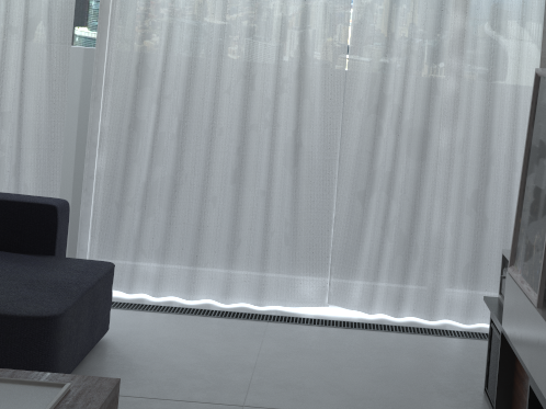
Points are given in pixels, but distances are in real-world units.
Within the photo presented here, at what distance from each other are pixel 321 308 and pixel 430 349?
2.29 feet

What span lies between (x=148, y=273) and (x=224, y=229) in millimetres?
408

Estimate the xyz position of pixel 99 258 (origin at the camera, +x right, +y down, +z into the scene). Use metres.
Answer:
(-0.80, 0.24, 4.67)

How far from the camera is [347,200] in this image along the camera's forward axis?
4.56 meters

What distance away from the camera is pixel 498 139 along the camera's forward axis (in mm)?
4482

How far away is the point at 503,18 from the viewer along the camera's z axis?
4.38 metres

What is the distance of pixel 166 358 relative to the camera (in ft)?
12.6

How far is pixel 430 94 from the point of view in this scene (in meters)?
4.41

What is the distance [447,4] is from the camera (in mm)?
4356

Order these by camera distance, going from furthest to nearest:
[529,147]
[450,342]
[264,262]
[264,262], [450,342], [529,147]

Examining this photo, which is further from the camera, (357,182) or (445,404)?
(357,182)

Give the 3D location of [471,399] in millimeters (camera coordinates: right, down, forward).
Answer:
(719, 695, 3593)

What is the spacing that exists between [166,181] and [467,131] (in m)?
1.43

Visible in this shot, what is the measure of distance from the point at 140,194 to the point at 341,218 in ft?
3.08

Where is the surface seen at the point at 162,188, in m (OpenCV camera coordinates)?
(-0.51, -0.08, 4.63)

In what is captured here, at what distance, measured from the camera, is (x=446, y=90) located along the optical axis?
446cm

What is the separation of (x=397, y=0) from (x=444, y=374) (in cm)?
165

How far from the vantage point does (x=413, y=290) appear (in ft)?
15.1

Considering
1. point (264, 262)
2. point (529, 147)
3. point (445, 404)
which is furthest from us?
point (264, 262)

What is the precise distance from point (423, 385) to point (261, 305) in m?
1.11

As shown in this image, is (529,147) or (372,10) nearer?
(529,147)

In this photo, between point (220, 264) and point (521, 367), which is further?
point (220, 264)

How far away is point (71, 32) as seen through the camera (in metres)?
4.56
